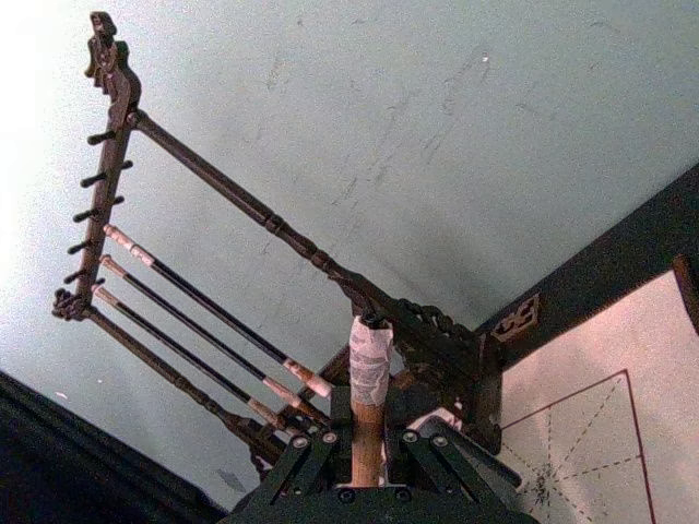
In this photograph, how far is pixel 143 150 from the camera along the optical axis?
45.6cm

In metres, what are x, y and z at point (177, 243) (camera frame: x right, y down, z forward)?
(-0.206, -0.022, 0.521)

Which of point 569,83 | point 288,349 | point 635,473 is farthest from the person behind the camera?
point 288,349

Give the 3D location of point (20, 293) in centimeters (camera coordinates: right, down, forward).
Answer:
(-56.4, 5.3, 73.5)

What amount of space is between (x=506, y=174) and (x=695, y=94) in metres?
0.122

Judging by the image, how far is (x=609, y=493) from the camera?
0.186 m

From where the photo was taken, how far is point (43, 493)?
0.880 meters

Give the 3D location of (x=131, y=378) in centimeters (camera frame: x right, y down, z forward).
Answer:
(-39.1, 21.1, 77.5)

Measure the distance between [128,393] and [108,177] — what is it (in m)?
0.619

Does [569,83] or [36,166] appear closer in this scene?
[569,83]

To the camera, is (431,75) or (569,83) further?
(431,75)

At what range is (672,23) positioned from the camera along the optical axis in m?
0.254

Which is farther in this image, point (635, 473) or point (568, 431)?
point (568, 431)

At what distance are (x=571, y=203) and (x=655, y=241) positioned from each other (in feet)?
0.243

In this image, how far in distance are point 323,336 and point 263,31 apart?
1.090 feet

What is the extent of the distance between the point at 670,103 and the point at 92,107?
0.511 meters

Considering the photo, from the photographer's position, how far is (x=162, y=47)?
14.97 inches

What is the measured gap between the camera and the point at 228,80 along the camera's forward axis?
375 mm

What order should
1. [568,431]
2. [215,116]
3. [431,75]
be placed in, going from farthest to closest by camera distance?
[215,116] → [431,75] → [568,431]

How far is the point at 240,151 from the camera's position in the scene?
412 millimetres

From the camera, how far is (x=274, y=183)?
420mm

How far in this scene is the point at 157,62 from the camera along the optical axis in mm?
390

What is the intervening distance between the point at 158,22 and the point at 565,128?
34.3 cm
